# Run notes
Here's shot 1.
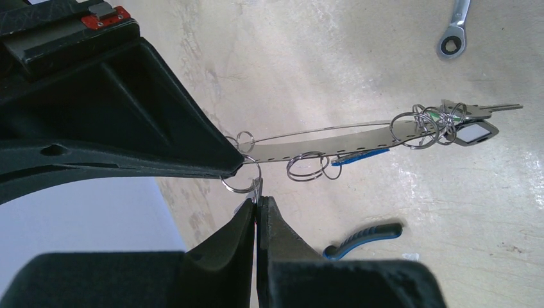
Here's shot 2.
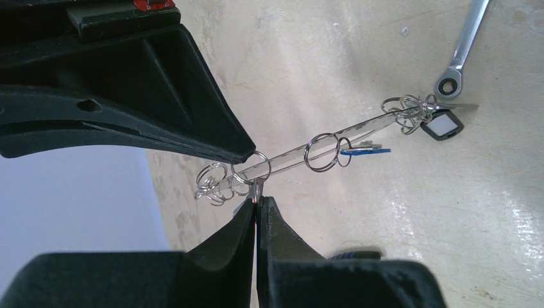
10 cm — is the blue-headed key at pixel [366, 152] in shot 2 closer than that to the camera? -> no
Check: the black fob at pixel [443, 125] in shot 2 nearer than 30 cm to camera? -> yes
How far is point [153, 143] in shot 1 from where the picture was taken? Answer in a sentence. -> The distance between the camera and point [153, 143] in shot 1 comes out to 13.1 cm.
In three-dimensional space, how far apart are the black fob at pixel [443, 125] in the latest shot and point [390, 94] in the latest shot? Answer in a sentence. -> Measured in 3D, the distance from the black fob at pixel [443, 125] in the latest shot to point [390, 94] in the latest shot is 5.5 cm.
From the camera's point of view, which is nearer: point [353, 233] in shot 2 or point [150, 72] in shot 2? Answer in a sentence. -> Looking at point [353, 233] in shot 2 and point [150, 72] in shot 2, what sits nearer the lens is point [150, 72] in shot 2.
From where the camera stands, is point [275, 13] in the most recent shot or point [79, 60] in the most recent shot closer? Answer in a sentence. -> Of point [275, 13] in the most recent shot and point [79, 60] in the most recent shot, nearest the camera position is point [79, 60] in the most recent shot.
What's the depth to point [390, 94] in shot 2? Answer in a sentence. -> Along the camera's viewing axis, point [390, 94] in shot 2 is 25.5 cm out.
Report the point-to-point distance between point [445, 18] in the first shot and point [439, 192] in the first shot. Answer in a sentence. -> The segment joining point [445, 18] in the first shot and point [439, 192] in the first shot has a length of 14.6 cm.
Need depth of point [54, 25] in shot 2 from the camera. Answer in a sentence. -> In camera coordinates, point [54, 25] in shot 2 has a depth of 12.4 cm.
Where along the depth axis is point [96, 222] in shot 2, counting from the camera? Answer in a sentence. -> Seen from the camera, point [96, 222] in shot 2 lies at a depth of 59.4 cm.
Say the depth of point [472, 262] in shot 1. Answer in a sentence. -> Relative to the camera, point [472, 262] in shot 1 sits at a depth of 25.1 cm.
